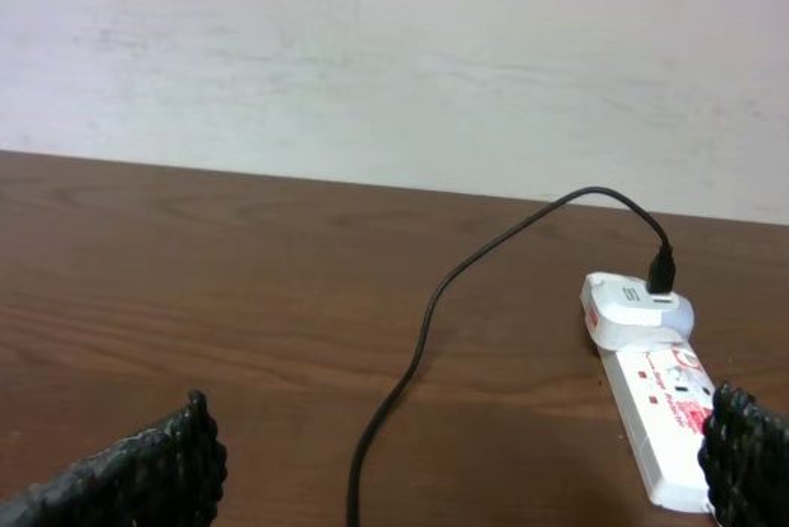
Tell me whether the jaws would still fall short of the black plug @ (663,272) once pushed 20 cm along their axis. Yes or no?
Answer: yes
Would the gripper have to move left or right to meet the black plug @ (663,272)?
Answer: right
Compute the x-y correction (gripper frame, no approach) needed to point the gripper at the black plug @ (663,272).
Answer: right 14.4 cm, down 7.2 cm
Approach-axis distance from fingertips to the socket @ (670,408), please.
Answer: 16.5 cm
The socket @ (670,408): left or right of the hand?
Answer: right
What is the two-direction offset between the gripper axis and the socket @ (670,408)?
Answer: right 13.1 cm, down 13.0 cm
